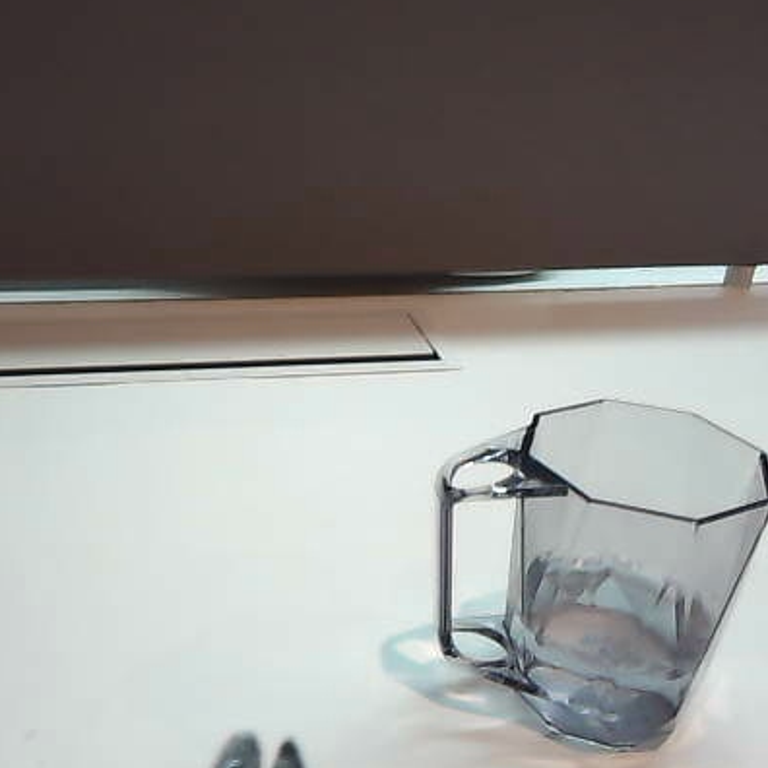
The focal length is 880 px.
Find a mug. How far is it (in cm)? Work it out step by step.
Pixel: (609, 652)
Endpoints: (516, 689), (645, 406)
Apparent size = √((645 - 516)² + (689 - 406)²) = 311 px
Actual size ≈ 11.1 cm
Depth = focal length × actual size / apparent size = 880 × 11.1 / 311 = 31.4 cm
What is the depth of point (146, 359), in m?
0.60
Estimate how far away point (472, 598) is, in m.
0.38
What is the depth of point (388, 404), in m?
0.55
